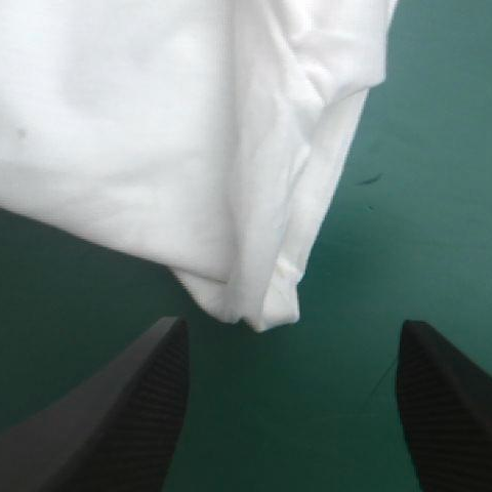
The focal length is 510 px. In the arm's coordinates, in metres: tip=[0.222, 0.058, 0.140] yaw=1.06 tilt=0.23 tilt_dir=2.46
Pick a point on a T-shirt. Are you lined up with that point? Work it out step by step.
T-shirt: pixel (176, 132)
Spot straight below the gripper: (285, 294)
Offset right in the picture ≈ -0.036 m
Offset up in the picture ≈ 0.054 m
Picture right, in the arm's axes = (cos(yaw), sin(yaw)) = (cos(1.06), sin(1.06)) = (0.489, 0.872)
Picture up, in the arm's axes = (-sin(yaw), cos(yaw)) = (-0.872, 0.489)
Move = offset right × picture right + offset up × picture up = -0.036 × (0.489, 0.872) + 0.054 × (-0.872, 0.489) = (-0.065, -0.005) m
Goal = tip + move = (0.222, 0.058) + (-0.065, -0.005) = (0.157, 0.053) m
Length of the move = √((-0.065)² + (-0.005)²) = 0.065 m
Lined up (within 0.02 m)? 0.065 ≥ 0.02, so no
